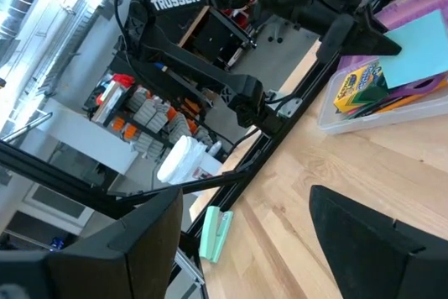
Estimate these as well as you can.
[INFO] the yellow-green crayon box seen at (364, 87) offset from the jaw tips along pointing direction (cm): 33.8
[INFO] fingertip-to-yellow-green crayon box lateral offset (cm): right by 21.8
